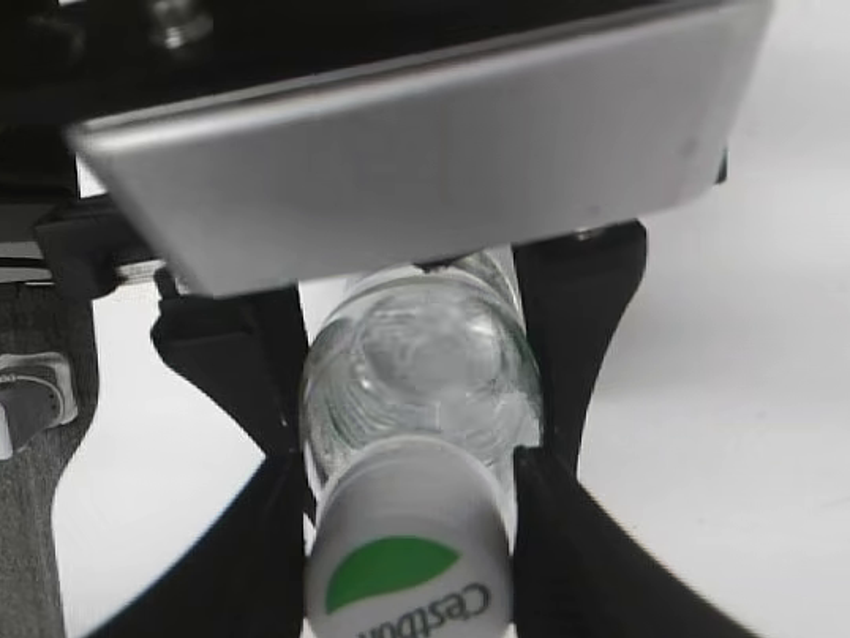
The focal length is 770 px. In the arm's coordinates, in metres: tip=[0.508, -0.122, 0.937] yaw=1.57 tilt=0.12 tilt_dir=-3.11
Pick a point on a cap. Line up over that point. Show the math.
Cap: at (406, 600)
Where the gripper would land: (411, 512)
Gap right in the picture ~ -0.001 m
Gap up in the picture ~ -0.004 m
Picture right, in the arm's axes = (cos(yaw), sin(yaw)) = (cos(1.57), sin(1.57)) = (0.001, 1.000)
Picture up, in the arm's axes = (-sin(yaw), cos(yaw)) = (-1.000, 0.001)
Move = gap right * picture right + gap up * picture up = -0.001 * (0.001, 1.000) + (-0.004) * (-1.000, 0.001) = (0.004, -0.001) m
New position = tip + move = (0.508, -0.122) + (0.004, -0.001) = (0.512, -0.123) m
Distance to move = sqrt(0.004**2 + (-0.001)**2) = 0.004 m
Already lined up (within 0.02 m)? 0.004 < 0.02, so yes
